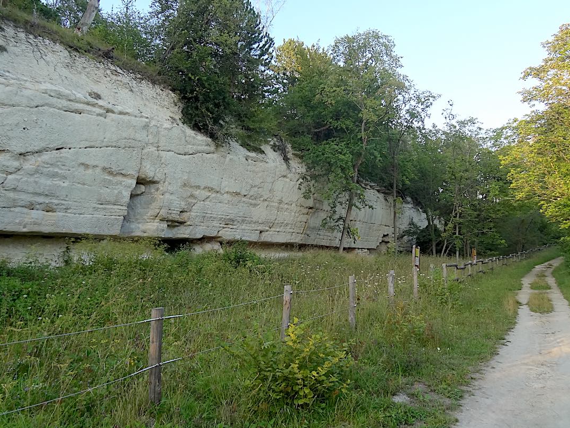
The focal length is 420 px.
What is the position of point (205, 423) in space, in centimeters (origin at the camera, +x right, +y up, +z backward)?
(-80, -209, -428)

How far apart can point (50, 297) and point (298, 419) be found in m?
4.77

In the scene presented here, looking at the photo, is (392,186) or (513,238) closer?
(392,186)

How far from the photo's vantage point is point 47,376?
477 cm

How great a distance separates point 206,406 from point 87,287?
14.3 ft

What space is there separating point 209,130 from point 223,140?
70cm

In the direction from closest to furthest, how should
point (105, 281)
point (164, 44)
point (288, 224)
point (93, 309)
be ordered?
point (93, 309)
point (105, 281)
point (164, 44)
point (288, 224)

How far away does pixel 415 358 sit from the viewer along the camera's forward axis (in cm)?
668

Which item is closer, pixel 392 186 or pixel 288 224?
pixel 288 224

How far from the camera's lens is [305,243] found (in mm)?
20572

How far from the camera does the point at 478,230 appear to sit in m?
29.7

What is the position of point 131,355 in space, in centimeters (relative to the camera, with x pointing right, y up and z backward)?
(-198, -182, -547)

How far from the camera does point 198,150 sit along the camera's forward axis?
1391 cm

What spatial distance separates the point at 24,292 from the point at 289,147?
14.2 meters

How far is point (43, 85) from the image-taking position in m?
10.00

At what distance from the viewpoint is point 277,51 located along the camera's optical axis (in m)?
31.8

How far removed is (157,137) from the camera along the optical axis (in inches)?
493

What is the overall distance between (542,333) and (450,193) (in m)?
21.5

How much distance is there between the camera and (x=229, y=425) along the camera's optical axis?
4.31 m

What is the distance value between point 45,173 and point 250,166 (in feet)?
25.1

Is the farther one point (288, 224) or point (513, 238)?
point (513, 238)

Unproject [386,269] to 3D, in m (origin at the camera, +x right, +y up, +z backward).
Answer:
(4.04, -2.21, -17.05)

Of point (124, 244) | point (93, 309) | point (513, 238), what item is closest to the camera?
point (93, 309)
